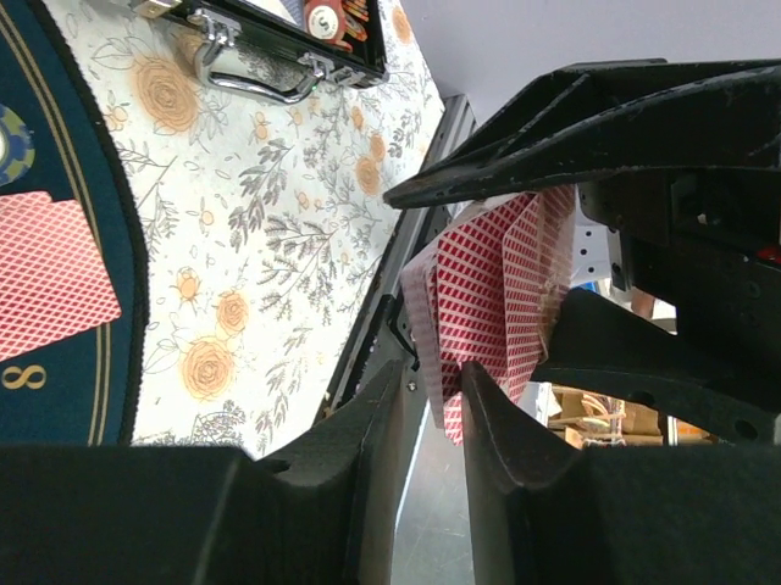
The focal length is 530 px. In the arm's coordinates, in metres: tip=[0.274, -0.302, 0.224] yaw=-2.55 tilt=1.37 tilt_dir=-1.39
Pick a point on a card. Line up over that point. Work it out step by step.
Card: at (17, 291)
Where the gripper would land: (36, 387)
Gap right in the picture ≈ -0.015 m
Gap up in the picture ≈ 0.042 m
Picture right, in the arm's axes = (cos(yaw), sin(yaw)) = (cos(-2.55), sin(-2.55)) = (-0.830, -0.558)
Picture up, in the arm's axes = (-sin(yaw), cos(yaw)) = (0.558, -0.830)
Move = gap right * picture right + gap up * picture up = -0.015 * (-0.830, -0.558) + 0.042 * (0.558, -0.830) = (0.036, -0.026) m
Target = tip + move = (0.274, -0.302) + (0.036, -0.026) = (0.310, -0.328) m
Length of the move = sqrt(0.036^2 + (-0.026)^2) = 0.044 m
Already lined up (within 0.02 m)? 0.044 >= 0.02, so no
